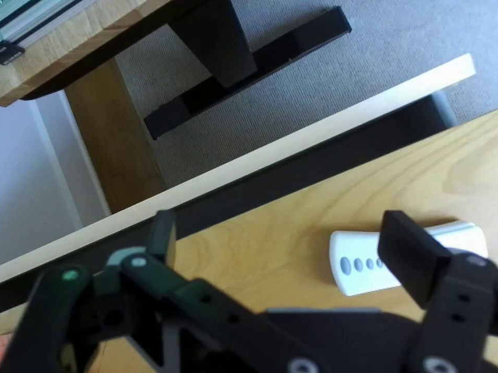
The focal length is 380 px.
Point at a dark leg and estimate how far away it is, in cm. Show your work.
Location: (208, 29)
Edges: (196, 56), (242, 30)
Span in pixels = √((242 − 196)² + (56 − 30)²) = 53 px
Real span ≈ 9.7 cm
Distance = focal length × real span ÷ span in pixels = 380 × 9.7 ÷ 53 = 69.5 cm
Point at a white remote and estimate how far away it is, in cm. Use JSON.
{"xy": [360, 272], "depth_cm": 35.0}
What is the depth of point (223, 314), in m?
0.09
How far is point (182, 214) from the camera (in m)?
0.49
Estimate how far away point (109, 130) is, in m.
1.29
